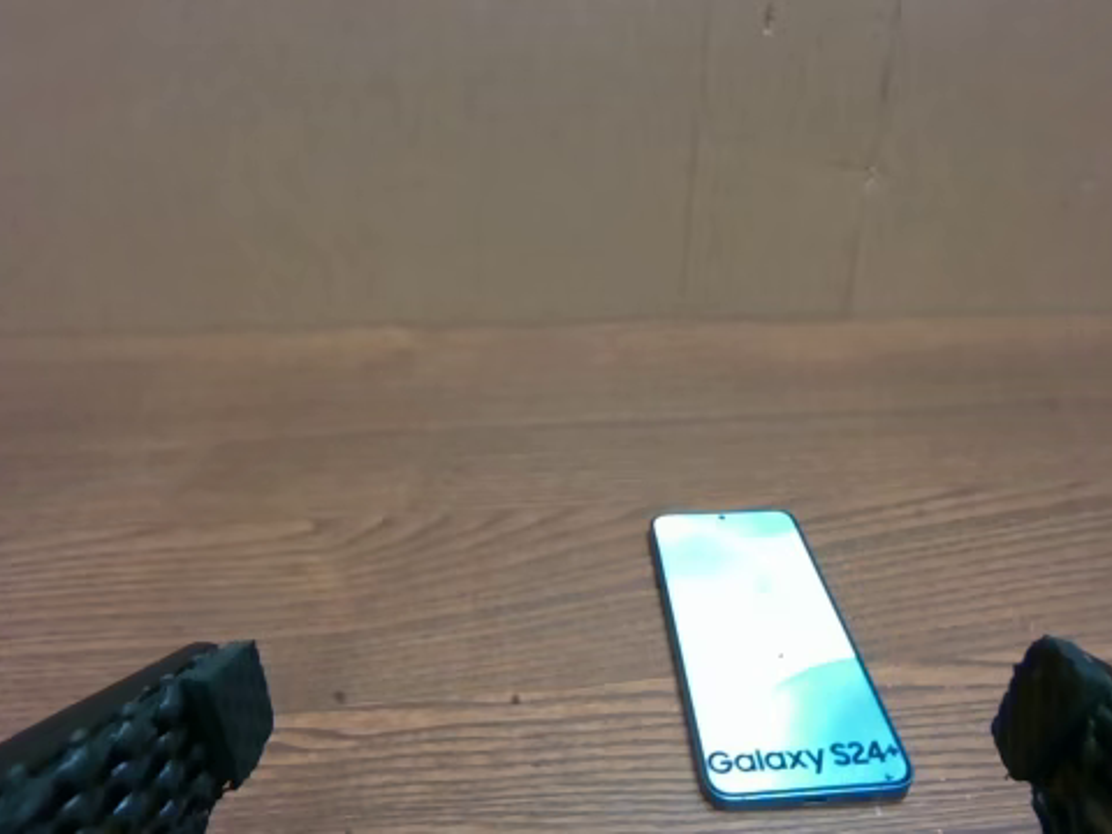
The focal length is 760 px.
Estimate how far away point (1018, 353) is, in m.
0.60
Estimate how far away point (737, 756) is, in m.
0.27
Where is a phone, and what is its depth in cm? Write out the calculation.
Location: (774, 654)
Opposite edges: (677, 678), (852, 641)
Span in pixels = √((852 - 677)² + (678 - 641)²) = 179 px
True span ≈ 7.7 cm
Distance = focal length · true span / span in pixels = 760 · 7.7 / 179 = 32.7 cm
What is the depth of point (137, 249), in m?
0.56
